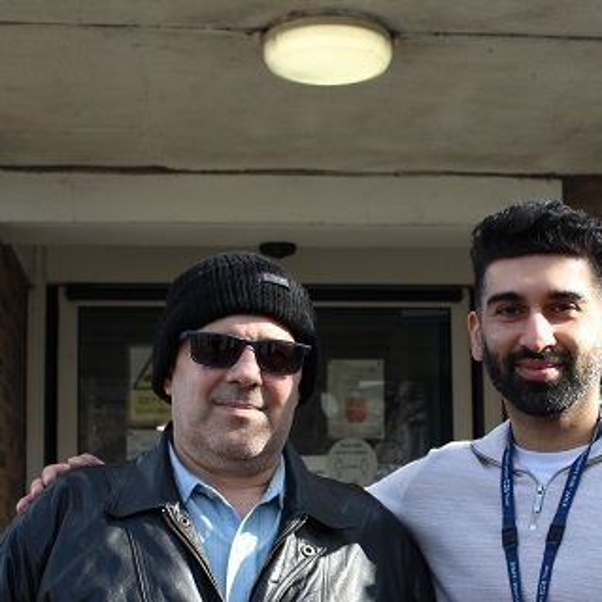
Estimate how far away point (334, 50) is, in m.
3.88
